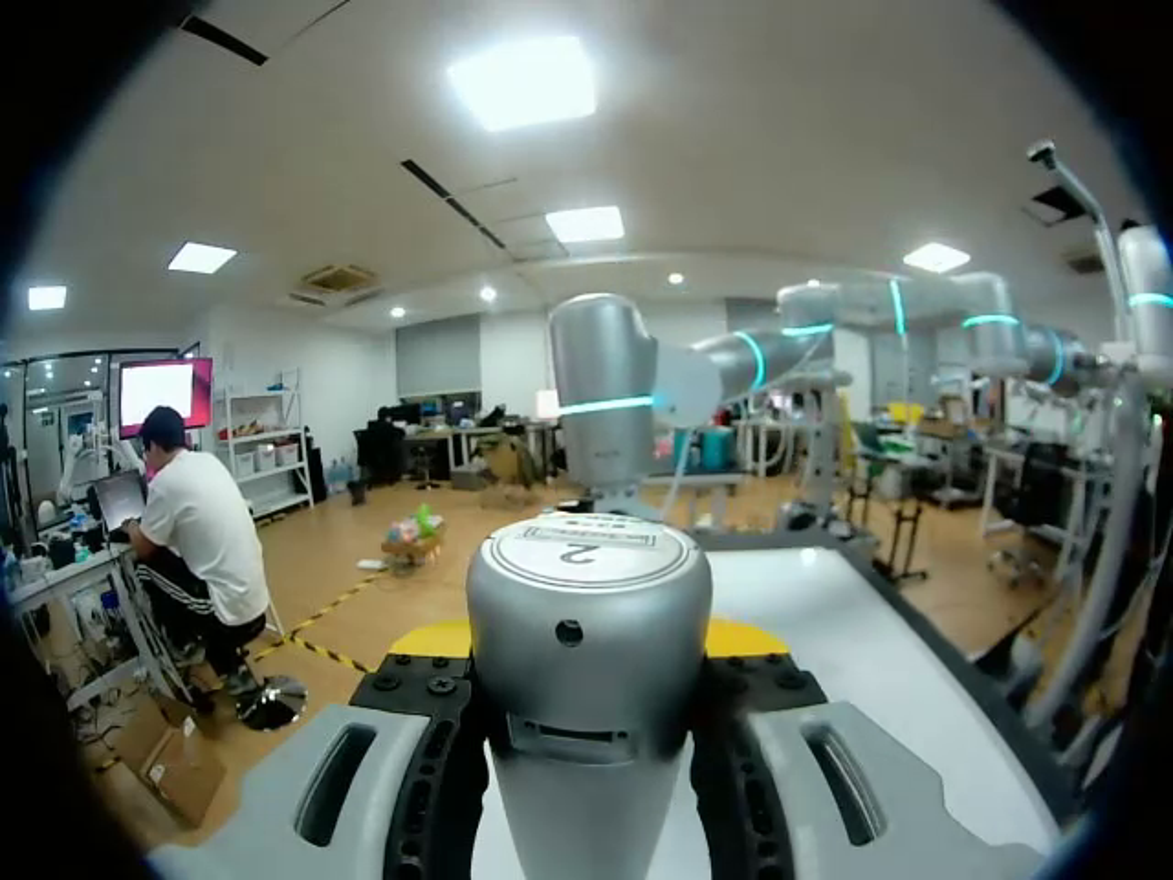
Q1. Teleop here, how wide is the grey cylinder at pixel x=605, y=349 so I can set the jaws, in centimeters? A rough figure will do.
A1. approx. 9 centimeters

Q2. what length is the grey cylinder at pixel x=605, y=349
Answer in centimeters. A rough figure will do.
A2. approx. 19 centimeters

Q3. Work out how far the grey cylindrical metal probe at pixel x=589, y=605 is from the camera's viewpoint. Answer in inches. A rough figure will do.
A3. approx. 2 inches

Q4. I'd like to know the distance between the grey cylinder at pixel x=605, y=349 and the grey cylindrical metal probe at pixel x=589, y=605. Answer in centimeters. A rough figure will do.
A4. approx. 33 centimeters

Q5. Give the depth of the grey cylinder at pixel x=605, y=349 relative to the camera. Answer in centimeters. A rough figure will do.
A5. approx. 36 centimeters

